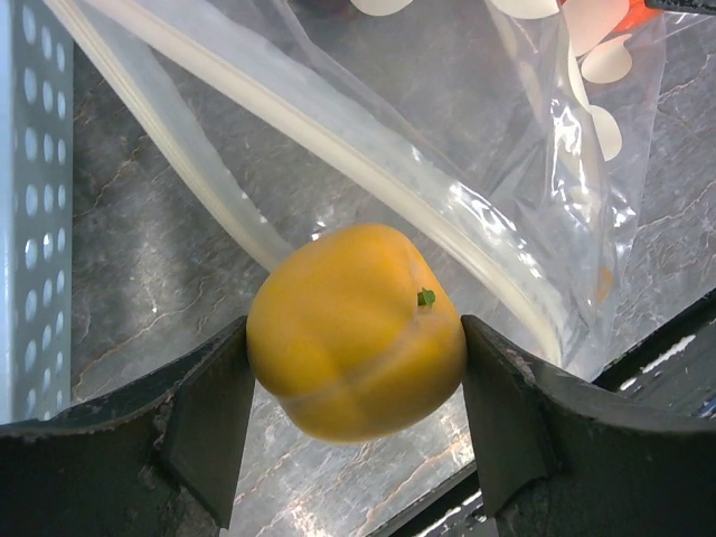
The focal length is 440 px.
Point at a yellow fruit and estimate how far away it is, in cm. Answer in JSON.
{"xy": [356, 360], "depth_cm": 11.1}
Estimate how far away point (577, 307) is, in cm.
25.5
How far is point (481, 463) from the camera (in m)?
0.116
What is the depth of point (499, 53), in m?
0.212
